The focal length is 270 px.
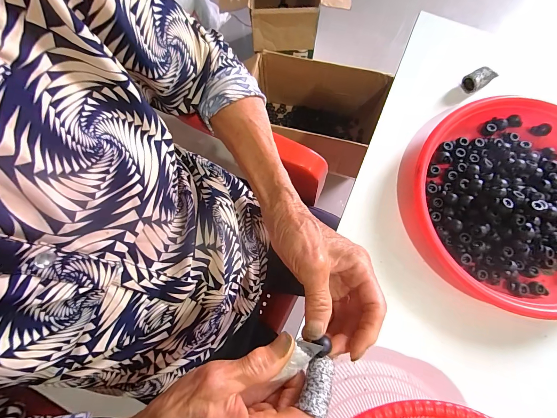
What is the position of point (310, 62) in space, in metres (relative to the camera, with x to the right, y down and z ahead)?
(0.084, -0.381, 0.715)

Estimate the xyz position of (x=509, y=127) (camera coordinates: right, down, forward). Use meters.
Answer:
(0.298, -0.105, 0.353)

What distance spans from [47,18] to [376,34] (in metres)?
1.56

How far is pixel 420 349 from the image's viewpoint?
306 mm

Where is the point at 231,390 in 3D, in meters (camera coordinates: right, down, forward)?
(-0.031, 0.121, 0.184)

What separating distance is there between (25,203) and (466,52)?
0.54 metres

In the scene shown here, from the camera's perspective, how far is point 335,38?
1.42 m

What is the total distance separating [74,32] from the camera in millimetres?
162

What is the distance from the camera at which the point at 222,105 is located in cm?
30.4

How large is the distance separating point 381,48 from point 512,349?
1.48 m

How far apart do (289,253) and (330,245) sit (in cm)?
3.5

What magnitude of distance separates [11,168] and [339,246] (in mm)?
222

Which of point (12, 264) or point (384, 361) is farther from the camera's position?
point (384, 361)

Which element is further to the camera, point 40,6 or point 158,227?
point 158,227

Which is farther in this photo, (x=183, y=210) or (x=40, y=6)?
(x=183, y=210)

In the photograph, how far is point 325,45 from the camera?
1.44 metres

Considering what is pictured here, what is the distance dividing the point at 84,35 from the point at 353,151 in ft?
1.94

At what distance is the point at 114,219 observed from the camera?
0.723ft

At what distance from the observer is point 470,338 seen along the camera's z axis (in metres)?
0.31

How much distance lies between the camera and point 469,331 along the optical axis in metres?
0.31

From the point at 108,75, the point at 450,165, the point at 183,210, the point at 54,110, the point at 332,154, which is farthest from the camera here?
the point at 332,154

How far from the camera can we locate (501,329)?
309mm

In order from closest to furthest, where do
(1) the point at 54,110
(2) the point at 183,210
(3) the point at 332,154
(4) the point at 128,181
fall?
(1) the point at 54,110 → (4) the point at 128,181 → (2) the point at 183,210 → (3) the point at 332,154
